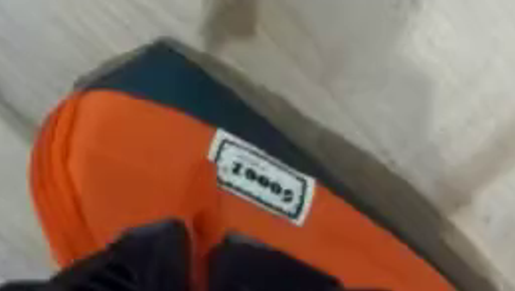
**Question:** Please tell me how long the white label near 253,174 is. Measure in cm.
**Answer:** 3.6 centimeters or so.

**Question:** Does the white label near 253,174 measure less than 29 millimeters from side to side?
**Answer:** yes

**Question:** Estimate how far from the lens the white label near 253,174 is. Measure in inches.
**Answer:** It's roughly 9.1 inches from the lens.

